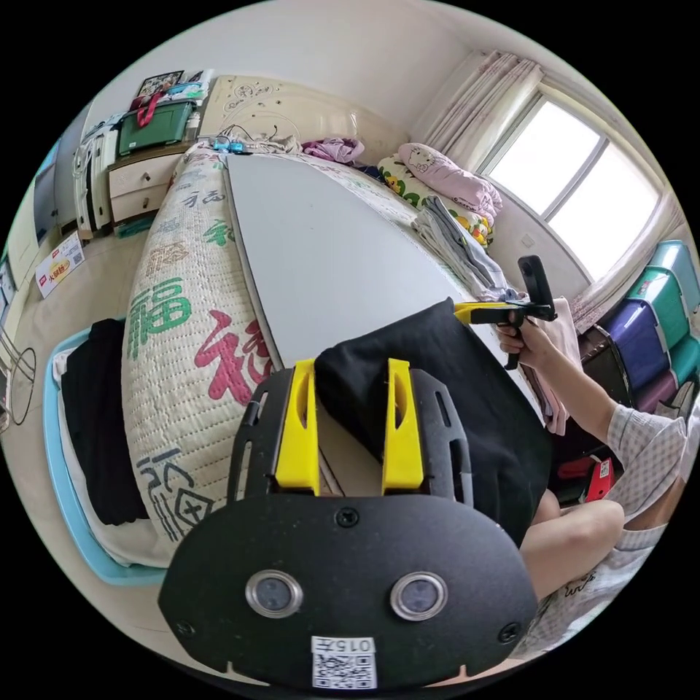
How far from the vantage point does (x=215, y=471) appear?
11.7 cm

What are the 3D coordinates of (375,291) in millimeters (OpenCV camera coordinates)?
(34, -98, 298)

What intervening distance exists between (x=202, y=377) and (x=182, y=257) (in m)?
0.207

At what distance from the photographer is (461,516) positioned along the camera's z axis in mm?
42

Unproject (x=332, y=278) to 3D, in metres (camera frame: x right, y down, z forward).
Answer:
(-0.027, -0.108, 0.273)

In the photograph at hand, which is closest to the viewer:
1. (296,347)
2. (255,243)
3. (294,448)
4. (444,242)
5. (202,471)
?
(294,448)

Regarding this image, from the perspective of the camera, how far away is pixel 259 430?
7.5 cm

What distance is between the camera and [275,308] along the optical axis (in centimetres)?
20.5

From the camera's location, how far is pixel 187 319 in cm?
16.9

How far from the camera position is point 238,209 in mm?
293

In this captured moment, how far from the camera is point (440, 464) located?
6.3 cm

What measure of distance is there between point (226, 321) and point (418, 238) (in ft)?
2.174

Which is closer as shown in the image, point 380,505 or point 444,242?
point 380,505

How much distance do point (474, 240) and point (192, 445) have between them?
95.1 centimetres

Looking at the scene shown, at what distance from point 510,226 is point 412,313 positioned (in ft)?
5.862

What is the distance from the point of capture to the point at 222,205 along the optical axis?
31.5 centimetres

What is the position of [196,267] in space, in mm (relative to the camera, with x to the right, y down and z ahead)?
(-208, -118, 211)

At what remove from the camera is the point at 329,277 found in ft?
0.893

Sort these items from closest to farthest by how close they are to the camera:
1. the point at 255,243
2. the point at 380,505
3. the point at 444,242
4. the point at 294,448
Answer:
the point at 380,505
the point at 294,448
the point at 255,243
the point at 444,242

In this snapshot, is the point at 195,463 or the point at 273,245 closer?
the point at 195,463

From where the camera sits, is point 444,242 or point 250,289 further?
point 444,242

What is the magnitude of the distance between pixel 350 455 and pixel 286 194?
0.580 metres

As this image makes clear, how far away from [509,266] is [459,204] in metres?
0.750
